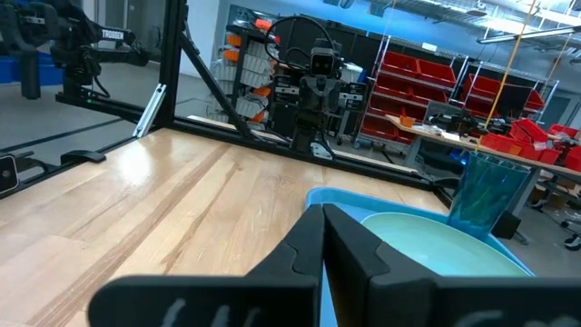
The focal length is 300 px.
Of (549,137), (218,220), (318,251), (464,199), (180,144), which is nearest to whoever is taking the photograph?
(318,251)

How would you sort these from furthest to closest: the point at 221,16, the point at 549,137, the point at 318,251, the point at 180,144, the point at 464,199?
the point at 221,16, the point at 549,137, the point at 180,144, the point at 464,199, the point at 318,251

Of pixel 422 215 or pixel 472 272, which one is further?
pixel 422 215

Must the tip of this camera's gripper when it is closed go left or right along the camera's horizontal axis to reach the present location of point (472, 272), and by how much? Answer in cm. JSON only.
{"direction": "right", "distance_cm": 26.4}

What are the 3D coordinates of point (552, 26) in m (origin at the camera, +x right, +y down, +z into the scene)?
(3.371, -1.780, 3.760)

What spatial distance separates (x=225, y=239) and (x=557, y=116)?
18.414 ft

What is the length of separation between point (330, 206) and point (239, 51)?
2.498 m

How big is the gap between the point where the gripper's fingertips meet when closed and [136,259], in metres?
0.282

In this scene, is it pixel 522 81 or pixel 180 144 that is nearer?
pixel 180 144

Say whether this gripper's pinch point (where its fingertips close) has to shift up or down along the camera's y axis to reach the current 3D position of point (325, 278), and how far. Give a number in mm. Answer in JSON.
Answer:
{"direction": "down", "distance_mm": 104}

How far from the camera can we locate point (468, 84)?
144.48 inches

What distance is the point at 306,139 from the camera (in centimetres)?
74.7

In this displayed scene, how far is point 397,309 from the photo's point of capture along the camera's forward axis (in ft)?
0.149

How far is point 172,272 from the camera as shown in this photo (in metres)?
0.308

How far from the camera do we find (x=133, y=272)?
0.295m

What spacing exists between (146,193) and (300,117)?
40.3 cm

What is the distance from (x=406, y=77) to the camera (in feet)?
11.792

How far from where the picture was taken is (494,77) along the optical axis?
12.240 feet

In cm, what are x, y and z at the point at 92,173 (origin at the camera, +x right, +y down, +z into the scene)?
(-31.0, 1.3, 45.0)

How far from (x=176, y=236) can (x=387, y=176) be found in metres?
0.558

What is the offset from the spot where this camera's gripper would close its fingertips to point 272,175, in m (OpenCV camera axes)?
(-0.050, 0.005, 0.503)

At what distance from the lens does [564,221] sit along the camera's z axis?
3288 millimetres

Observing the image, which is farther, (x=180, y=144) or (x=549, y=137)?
(x=549, y=137)

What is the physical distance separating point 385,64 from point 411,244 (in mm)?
3546

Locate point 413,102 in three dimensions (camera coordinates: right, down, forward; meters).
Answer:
(1.499, -0.766, 3.596)

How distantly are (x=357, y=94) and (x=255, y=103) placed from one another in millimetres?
2189

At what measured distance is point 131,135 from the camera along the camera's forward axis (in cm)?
64.1
